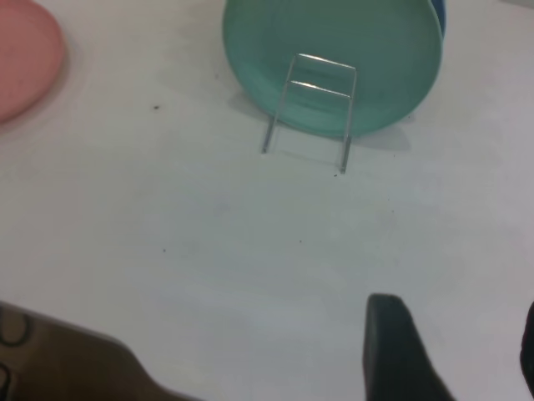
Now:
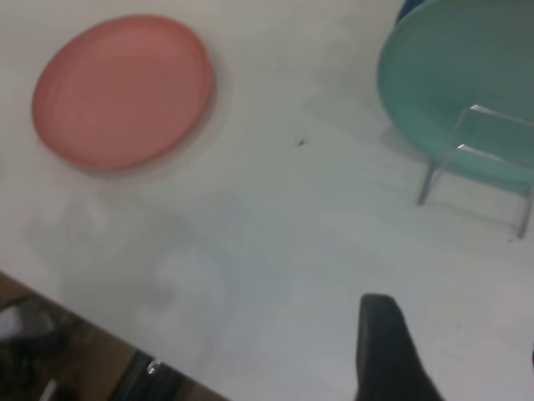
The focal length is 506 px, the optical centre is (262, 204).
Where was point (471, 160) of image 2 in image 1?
[302, 116]
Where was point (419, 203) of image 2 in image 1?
[262, 151]
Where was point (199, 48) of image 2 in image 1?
[51, 24]
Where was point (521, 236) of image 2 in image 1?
[343, 171]
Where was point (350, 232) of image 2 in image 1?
[207, 177]
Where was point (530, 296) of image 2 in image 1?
[353, 214]
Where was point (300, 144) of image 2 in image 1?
[154, 108]
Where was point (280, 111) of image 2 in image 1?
[136, 81]
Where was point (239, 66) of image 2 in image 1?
[92, 43]
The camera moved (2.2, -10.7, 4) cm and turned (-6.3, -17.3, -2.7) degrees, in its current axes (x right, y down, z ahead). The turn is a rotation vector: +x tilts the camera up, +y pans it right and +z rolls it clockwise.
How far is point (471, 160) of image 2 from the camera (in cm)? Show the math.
Same point in image 1: (302, 116)
Lens distortion: small
Corrected for the turn = (302, 116) rotated by (6.3, 17.3, 2.7) degrees = (474, 54)
Parallax in y = 54 - 160 = -106 px
Pixels from centre = 54 - 204 = -150 px
Depth = (focal length * move down - pixels from centre * move ahead) / parallax = (506 * (-10.7) - (-150) * 4) / (-106) = (-5414.2 - (-600)) / (-106) = -4814.2 / (-106) = 45.4 cm
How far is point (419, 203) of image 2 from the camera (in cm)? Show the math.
Same point in image 1: (262, 151)
Lens distortion: small
Corrected for the turn = (262, 151) rotated by (6.3, 17.3, 2.7) degrees = (425, 93)
Parallax in y = 93 - 203 = -110 px
Pixels from centre = 93 - 204 = -111 px
Depth = (focal length * move down - pixels from centre * move ahead) / parallax = (506 * (-10.7) - (-111) * 4) / (-110) = (-5414.2 - (-444)) / (-110) = -4970.2 / (-110) = 45.2 cm
